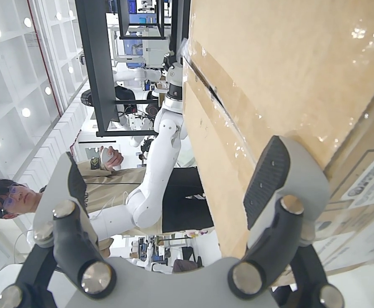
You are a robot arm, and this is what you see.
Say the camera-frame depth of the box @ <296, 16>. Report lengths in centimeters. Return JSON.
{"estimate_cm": 8.3}

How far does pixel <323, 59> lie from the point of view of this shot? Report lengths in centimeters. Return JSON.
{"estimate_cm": 7.4}

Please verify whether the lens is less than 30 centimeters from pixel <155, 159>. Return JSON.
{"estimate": false}

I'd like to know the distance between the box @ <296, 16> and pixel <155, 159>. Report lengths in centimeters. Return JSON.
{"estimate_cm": 55.5}

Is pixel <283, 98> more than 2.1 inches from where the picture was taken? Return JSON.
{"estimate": true}

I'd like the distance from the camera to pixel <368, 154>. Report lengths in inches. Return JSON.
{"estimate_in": 3.1}

